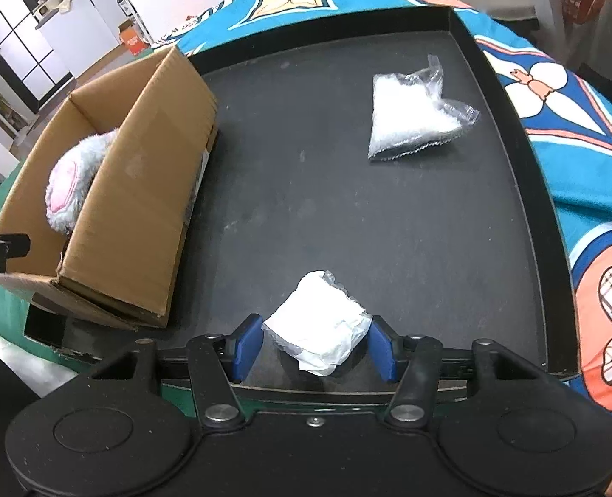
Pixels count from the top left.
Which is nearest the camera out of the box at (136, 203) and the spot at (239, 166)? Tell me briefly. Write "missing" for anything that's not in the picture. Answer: Pretty sure it's the box at (136, 203).
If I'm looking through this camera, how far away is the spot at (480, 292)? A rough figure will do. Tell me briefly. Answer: Around 159 mm.
